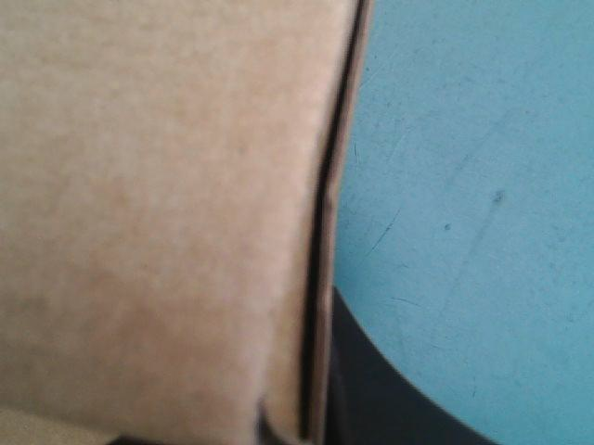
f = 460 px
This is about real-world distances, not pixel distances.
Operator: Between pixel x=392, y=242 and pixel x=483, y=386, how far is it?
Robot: approx 0.104 m
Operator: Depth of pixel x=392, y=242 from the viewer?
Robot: About 0.295 m from the camera.
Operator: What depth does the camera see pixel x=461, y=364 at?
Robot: Somewhere near 0.288 m.
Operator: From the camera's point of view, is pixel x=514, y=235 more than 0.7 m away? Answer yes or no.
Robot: no
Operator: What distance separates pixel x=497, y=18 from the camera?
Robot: Approximately 0.302 m.
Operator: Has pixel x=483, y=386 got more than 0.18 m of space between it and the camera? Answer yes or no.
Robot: yes
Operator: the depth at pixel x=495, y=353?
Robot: Its depth is about 0.288 m.
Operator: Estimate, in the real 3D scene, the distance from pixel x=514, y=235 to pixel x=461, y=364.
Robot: It comes to 0.088 m.
